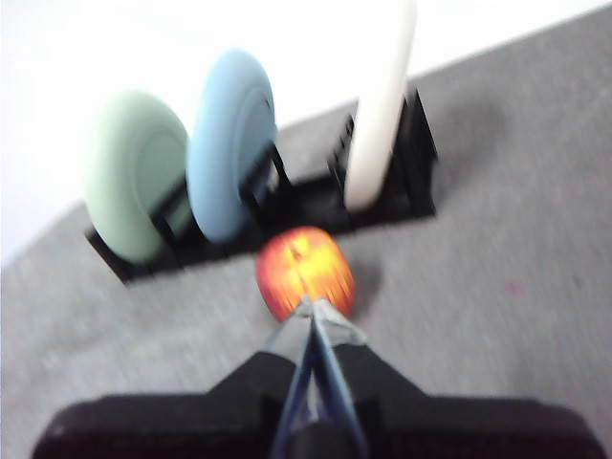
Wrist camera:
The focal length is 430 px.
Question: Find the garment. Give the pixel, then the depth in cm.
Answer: I'd need a view that shows the garment, and this one doesn't.

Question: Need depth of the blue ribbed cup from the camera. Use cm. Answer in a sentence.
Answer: I don't see the blue ribbed cup anywhere in the frame.

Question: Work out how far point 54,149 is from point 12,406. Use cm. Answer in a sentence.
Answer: The distance is about 72 centimetres.

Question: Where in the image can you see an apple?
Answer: 304,271

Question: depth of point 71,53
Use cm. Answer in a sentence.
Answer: Its depth is about 84 centimetres.

